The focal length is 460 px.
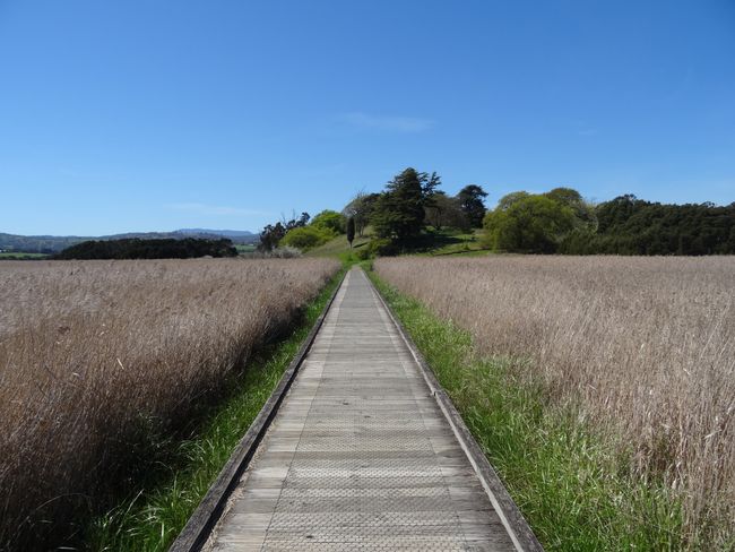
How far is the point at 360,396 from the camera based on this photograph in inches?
244

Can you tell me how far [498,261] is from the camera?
101 feet

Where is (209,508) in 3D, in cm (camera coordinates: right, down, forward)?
(-112, 165, 327)

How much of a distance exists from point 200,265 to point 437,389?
72.5 ft

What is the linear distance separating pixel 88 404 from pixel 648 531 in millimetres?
4178

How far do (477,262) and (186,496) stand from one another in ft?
87.2

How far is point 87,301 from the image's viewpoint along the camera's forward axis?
28.3 feet

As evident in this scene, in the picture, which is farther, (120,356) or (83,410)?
(120,356)

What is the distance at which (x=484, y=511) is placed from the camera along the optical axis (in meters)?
3.32

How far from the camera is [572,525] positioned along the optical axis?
3.12 m

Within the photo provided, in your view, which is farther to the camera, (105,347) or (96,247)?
(96,247)

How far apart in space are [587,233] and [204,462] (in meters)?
61.6

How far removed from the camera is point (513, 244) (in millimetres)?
62344

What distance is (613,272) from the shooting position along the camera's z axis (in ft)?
61.7

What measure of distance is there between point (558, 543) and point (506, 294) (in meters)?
7.63

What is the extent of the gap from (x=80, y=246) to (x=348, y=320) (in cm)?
5210

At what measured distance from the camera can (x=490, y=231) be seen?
6469 cm

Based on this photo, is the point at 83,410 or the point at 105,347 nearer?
the point at 83,410

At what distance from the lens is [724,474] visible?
3020 mm

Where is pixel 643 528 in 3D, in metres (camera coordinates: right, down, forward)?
(1.72, 1.58, 2.87)

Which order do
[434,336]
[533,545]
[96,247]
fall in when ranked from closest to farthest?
[533,545]
[434,336]
[96,247]

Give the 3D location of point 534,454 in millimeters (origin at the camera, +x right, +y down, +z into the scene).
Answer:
(1533, 1637, 4234)

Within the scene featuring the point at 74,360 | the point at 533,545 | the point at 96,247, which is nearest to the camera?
the point at 533,545
